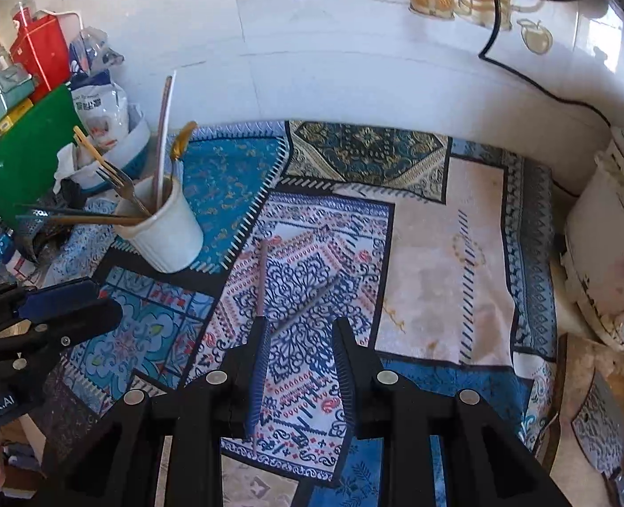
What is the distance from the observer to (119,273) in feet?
1.042

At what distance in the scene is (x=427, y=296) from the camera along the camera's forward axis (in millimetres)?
273

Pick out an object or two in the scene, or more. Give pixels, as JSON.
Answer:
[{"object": "cleaver", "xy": [603, 427]}, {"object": "green board", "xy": [26, 161]}]

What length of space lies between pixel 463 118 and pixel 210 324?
41.1 cm

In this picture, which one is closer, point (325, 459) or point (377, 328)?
point (325, 459)

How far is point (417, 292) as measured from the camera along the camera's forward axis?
0.276 meters

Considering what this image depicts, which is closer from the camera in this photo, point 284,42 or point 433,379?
point 433,379

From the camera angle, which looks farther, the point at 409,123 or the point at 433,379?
the point at 409,123

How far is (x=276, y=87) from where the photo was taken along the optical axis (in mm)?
345

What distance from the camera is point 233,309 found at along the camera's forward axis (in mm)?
281

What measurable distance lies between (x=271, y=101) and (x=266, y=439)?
43.2 cm

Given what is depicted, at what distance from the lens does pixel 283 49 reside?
29.1 centimetres

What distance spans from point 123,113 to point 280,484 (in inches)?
21.15

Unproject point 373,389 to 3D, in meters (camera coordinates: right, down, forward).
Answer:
(0.019, 0.041, 0.075)

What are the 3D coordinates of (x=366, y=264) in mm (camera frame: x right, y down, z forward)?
(61, 12, 303)

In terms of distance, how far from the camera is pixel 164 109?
0.245m

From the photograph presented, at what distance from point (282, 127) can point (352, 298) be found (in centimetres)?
27.2

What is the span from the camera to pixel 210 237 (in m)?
0.339
